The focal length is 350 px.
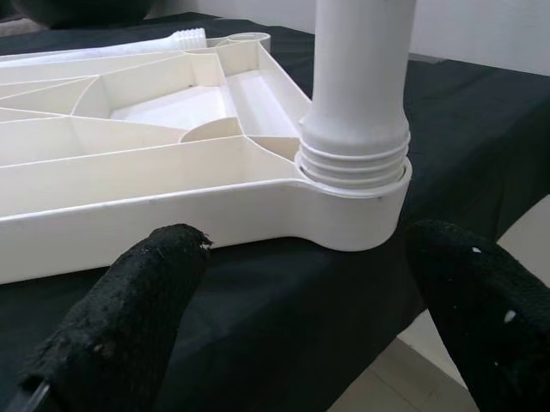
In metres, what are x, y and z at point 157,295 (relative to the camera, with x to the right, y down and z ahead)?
(-0.024, 0.018, 0.071)

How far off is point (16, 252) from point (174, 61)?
0.234m

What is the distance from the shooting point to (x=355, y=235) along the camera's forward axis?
0.152m

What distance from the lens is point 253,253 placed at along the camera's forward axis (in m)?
0.163

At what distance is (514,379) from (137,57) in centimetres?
34.3

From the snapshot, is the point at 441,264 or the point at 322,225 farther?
the point at 322,225

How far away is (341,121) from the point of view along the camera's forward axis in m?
0.126

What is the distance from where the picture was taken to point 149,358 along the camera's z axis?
0.068 metres

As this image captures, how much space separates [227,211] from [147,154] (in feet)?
0.142

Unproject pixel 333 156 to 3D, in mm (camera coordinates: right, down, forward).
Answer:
(21, -18, 127)

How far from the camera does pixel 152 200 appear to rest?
132 millimetres

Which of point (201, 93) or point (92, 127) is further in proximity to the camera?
point (201, 93)

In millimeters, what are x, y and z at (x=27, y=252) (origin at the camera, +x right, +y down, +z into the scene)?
(-98, 18, 139)

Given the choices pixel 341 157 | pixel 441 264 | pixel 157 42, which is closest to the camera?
pixel 441 264

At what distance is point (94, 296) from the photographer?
2.46 inches

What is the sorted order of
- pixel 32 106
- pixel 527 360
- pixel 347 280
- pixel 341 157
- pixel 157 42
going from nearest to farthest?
pixel 527 360 < pixel 341 157 < pixel 347 280 < pixel 32 106 < pixel 157 42

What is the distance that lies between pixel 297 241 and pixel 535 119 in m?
0.263

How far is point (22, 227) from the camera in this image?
0.129 metres

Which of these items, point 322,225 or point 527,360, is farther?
point 322,225

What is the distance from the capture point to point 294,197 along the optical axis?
145 mm

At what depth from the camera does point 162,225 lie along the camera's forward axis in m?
0.142

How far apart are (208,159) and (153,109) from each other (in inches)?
6.21

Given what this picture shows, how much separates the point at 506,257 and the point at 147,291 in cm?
7.4
